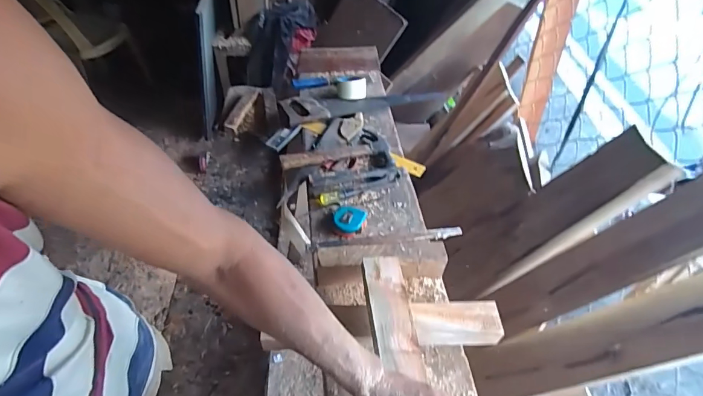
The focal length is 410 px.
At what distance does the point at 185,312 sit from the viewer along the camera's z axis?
83.6 cm

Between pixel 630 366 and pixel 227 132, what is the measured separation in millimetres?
1166

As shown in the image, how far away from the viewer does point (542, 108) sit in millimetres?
1626

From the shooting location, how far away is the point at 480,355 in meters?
1.266

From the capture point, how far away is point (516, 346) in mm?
1165

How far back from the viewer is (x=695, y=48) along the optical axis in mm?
1024

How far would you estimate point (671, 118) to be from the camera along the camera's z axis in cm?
105.8

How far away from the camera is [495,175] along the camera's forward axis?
57.21 inches

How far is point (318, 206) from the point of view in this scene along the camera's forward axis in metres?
0.961

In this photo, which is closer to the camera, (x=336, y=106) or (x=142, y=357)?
(x=142, y=357)

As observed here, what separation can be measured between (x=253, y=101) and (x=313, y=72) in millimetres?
203

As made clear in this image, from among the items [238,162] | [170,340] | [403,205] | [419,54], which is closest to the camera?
[170,340]

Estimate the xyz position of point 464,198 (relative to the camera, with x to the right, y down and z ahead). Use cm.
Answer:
(40.7, 0.3, 150.8)

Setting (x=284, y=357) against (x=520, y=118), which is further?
(x=520, y=118)

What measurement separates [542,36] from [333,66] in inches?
32.30

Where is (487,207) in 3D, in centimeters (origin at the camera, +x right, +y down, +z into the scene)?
(46.0, 3.6, 142.0)

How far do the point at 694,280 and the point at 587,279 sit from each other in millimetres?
208

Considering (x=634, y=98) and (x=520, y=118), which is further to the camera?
(x=520, y=118)

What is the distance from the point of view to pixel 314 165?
3.345 ft

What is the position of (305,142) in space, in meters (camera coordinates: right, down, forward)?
(-0.124, -0.147, 1.125)

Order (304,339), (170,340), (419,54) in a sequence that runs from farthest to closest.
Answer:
1. (419,54)
2. (170,340)
3. (304,339)

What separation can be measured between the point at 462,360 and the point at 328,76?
91.6 cm

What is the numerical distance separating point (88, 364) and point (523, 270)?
3.756ft
